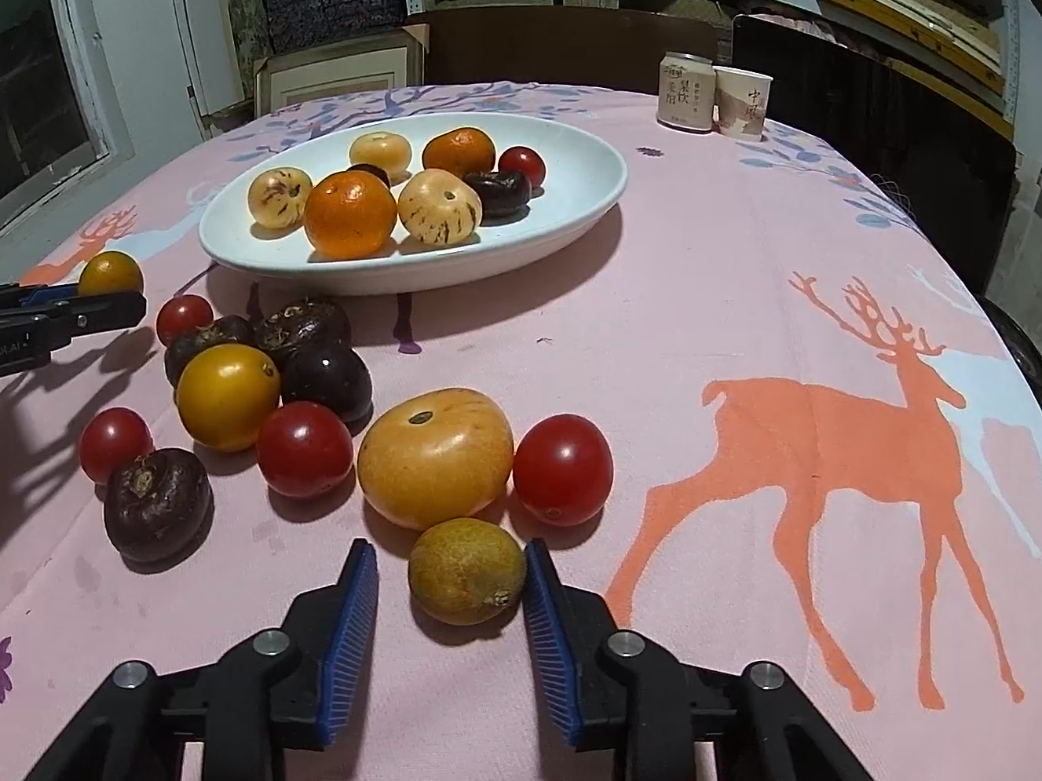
Input: Suppose something hits the yellow tomato located at [228, 396] on the side next to the large pale-orange fruit located at [436, 458]. Does the yellow tomato located at [228, 396] move left or right in the image?
Output: Left.
Input: If I tell you to grab whichever is farther left in the image, which do you take, the yellow tomato located at [228, 396] or the large pale-orange fruit located at [436, 458]?
Output: The yellow tomato.
